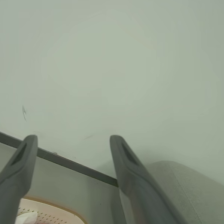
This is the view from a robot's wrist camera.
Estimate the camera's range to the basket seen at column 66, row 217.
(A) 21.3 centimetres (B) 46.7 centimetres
(B)
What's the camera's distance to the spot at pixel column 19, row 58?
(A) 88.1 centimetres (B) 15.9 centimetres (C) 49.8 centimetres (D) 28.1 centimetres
(C)
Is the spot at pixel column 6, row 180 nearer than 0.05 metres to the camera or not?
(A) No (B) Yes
(A)
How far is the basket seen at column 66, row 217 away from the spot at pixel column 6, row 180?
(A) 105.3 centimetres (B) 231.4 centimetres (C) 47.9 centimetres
(C)
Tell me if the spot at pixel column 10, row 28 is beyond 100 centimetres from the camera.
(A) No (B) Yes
(A)
